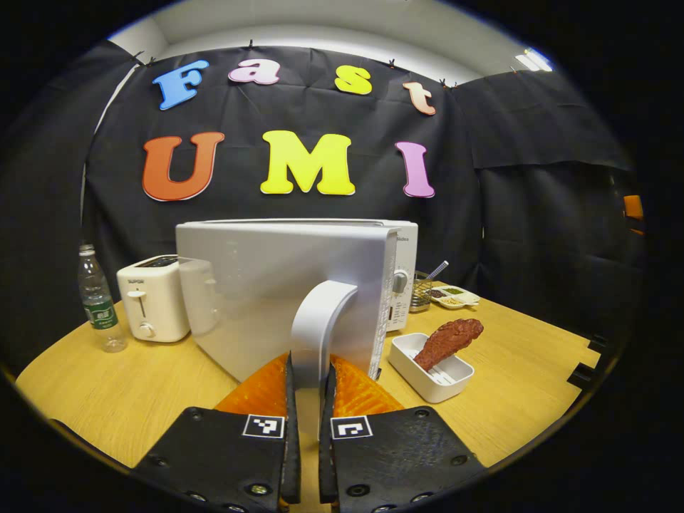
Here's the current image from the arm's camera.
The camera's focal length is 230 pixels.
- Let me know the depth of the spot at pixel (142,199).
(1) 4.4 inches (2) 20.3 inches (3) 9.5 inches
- (2)
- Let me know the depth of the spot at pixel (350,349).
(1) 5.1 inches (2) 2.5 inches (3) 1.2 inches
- (1)
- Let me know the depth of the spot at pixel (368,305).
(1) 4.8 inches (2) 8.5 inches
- (1)
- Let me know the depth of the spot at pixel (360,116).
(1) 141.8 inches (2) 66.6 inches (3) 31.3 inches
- (3)
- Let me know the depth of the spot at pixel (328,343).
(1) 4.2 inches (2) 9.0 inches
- (1)
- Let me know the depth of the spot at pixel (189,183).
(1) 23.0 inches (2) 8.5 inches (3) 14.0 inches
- (1)
